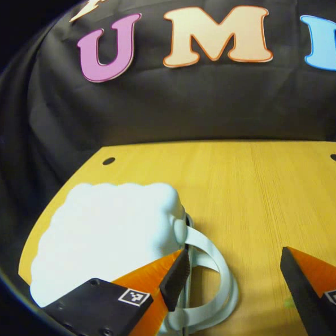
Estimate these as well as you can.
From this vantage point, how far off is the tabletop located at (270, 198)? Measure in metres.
That's 0.356 m.
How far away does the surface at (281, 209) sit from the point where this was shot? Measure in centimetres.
Depth: 32.1 cm.
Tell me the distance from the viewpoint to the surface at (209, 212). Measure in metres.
0.373 m.
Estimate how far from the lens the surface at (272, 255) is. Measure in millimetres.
Somewhere near 245 mm.
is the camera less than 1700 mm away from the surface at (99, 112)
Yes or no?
yes
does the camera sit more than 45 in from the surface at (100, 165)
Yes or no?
no
